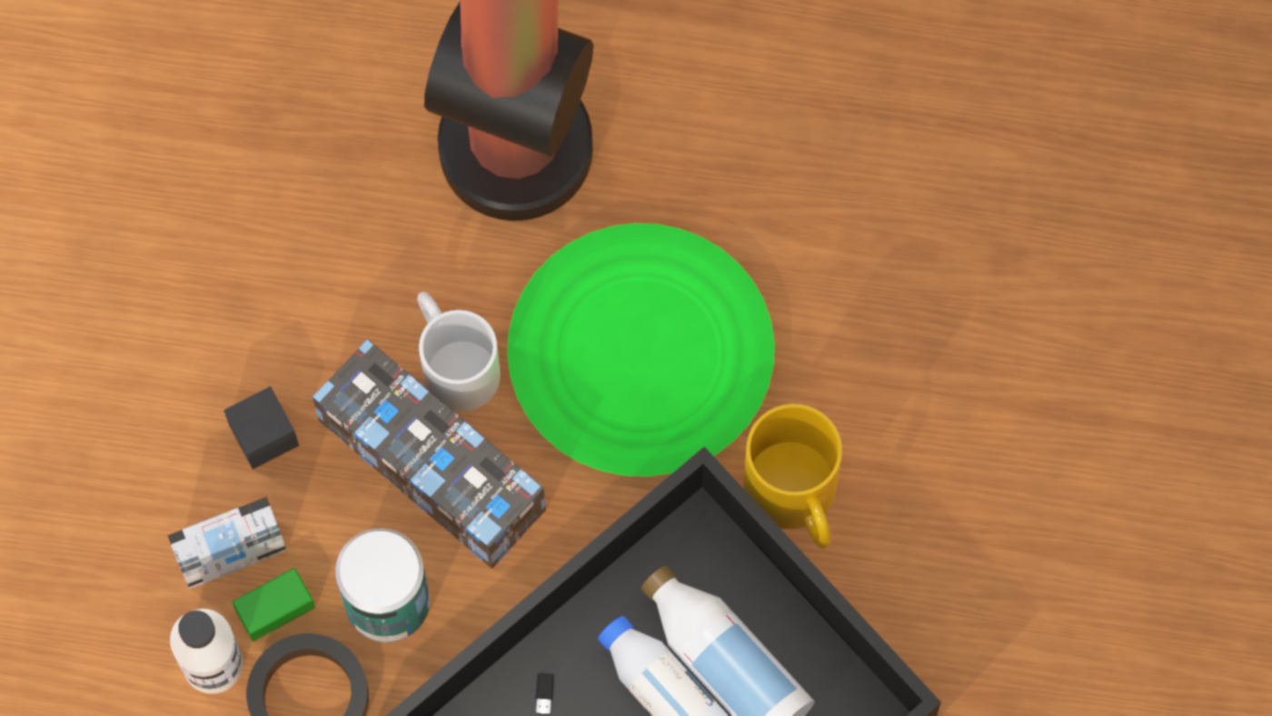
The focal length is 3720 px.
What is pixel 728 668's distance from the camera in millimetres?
3152

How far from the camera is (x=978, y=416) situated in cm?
328.6

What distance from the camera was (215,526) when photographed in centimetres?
318.1

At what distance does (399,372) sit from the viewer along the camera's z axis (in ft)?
10.59

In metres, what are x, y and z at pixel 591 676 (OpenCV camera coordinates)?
(-0.038, 0.275, 3.210)

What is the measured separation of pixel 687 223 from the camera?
10.972 feet

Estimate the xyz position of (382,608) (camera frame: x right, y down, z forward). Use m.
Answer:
(-0.213, 0.210, 3.120)

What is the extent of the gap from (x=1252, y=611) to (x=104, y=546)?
3.284 ft

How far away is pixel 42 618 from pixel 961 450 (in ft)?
2.68

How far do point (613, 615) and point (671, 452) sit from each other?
153 millimetres

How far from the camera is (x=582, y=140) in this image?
131.21 inches

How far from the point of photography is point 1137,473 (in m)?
3.27

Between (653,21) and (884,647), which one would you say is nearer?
(884,647)

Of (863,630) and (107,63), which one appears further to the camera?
(107,63)

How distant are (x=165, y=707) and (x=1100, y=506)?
2.729ft

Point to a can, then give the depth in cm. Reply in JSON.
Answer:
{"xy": [383, 584], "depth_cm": 312.6}

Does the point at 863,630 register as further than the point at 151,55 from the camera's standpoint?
No

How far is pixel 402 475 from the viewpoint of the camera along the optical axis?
3204 mm
